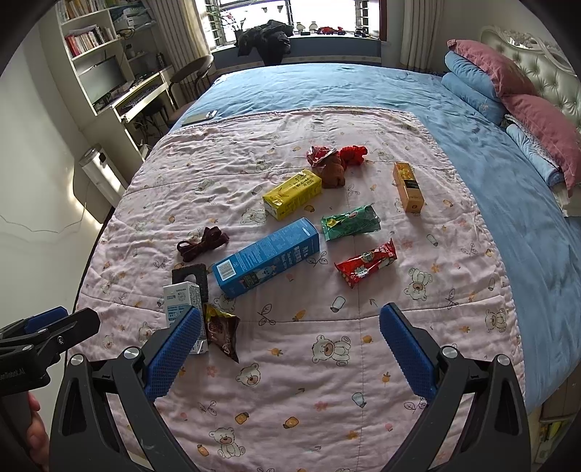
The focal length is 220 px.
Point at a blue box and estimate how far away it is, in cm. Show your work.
Location: (255, 264)
Endpoints: (218, 284), (317, 231)
Apparent size = √((317 − 218)² + (284 − 231)²) = 112 px
Real size ≈ 17.5 cm
Depth = focal length × real size ÷ apparent size = 220 × 17.5 ÷ 112 = 34.4 cm
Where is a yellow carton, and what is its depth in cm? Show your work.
Location: (303, 186)
Endpoints: (284, 182), (301, 205)
Apparent size = √((301 − 284)² + (205 − 182)²) = 29 px
Real size ≈ 5.8 cm
Depth = focal length × real size ÷ apparent size = 220 × 5.8 ÷ 29 = 44.0 cm
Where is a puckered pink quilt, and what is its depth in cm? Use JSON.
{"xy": [297, 405], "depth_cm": 25.8}
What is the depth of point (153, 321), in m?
0.34
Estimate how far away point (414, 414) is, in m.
0.22
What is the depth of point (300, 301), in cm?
34.1
